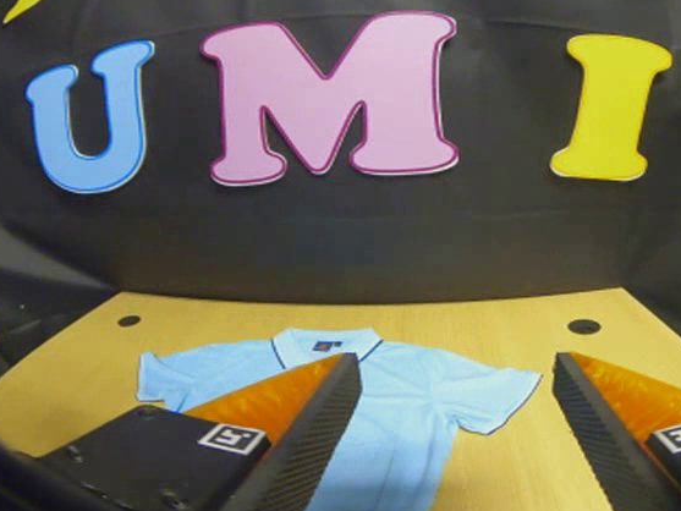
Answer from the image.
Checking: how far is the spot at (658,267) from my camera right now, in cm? 61.1
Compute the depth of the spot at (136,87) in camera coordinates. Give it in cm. 57.1
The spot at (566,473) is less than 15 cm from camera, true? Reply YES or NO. NO.
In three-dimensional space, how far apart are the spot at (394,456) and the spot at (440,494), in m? 0.079
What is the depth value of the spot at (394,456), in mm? 402
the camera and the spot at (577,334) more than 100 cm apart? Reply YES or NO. NO.
